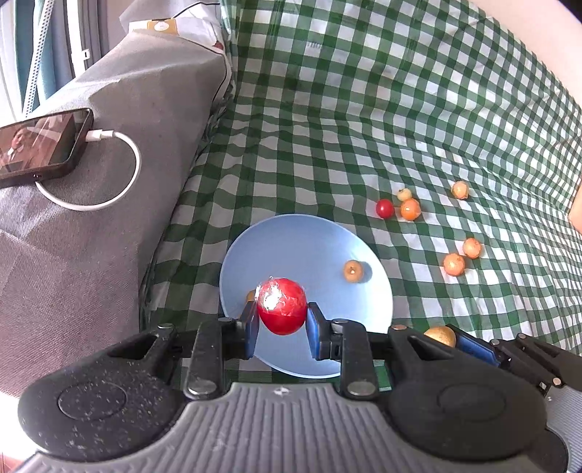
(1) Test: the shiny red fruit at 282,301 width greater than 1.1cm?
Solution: Yes.
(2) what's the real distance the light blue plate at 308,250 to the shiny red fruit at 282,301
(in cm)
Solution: 19.2
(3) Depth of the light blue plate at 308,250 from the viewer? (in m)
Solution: 0.321
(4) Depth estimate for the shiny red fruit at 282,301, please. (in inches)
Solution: 5.2
